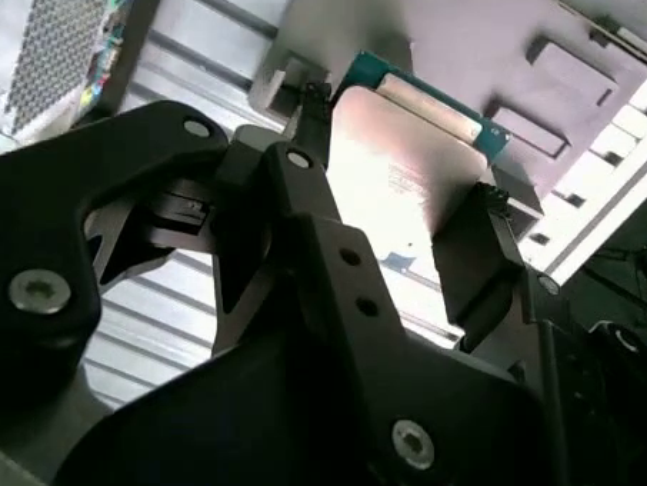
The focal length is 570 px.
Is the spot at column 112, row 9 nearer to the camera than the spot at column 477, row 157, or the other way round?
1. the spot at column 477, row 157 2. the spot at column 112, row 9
1
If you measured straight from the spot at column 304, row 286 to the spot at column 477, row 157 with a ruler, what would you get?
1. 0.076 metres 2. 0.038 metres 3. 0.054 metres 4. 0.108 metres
1
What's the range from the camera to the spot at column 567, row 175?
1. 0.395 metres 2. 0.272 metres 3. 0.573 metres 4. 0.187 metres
1
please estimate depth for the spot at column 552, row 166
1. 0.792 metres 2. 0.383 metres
2
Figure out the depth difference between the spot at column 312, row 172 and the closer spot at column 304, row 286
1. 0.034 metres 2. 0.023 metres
2
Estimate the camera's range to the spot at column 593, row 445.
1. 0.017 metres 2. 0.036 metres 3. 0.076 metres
3
